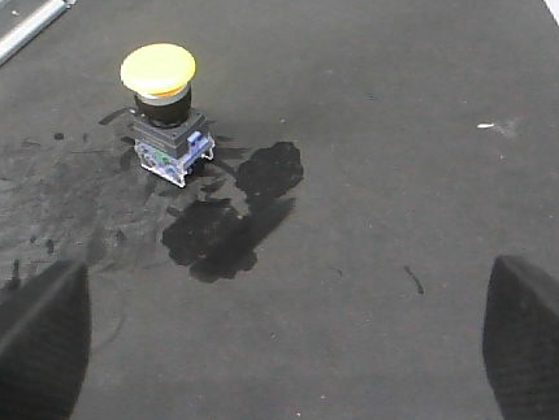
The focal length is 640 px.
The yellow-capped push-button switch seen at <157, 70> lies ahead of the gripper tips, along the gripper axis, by 0.224 m.
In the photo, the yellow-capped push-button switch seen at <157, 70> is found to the left of the gripper.
